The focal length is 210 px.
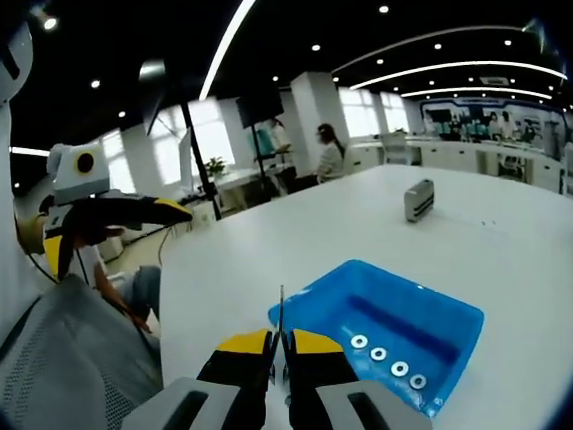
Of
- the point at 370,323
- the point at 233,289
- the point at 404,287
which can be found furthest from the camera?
the point at 233,289

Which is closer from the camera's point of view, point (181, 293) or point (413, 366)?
point (413, 366)

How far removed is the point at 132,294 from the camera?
0.743m

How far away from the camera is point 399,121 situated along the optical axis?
5419 millimetres

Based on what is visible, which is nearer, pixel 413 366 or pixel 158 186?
pixel 413 366

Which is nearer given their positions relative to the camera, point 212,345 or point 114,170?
point 212,345

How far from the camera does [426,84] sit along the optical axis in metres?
4.213

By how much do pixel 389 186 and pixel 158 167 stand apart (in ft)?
14.195

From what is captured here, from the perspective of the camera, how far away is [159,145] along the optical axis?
3.630 meters

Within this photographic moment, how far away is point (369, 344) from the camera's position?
16.7 cm

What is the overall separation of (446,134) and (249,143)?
15.611 feet

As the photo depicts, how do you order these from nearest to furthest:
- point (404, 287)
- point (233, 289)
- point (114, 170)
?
1. point (404, 287)
2. point (233, 289)
3. point (114, 170)

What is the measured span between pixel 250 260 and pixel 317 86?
13.968ft

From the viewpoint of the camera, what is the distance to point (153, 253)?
274.0cm

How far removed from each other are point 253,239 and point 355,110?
568.0cm

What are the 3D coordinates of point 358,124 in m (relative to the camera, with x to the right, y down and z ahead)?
(1.929, -2.435, 5.070)

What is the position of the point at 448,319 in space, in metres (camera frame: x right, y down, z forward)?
(0.145, 0.088, 0.128)

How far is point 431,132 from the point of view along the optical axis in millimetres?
4166

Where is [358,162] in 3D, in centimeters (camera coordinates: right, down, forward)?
(122.2, -90.0, 337.8)

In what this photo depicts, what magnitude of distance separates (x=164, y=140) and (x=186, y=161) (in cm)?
382.7

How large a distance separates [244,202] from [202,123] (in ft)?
7.771

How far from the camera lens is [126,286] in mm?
759

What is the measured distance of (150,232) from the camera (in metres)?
3.832
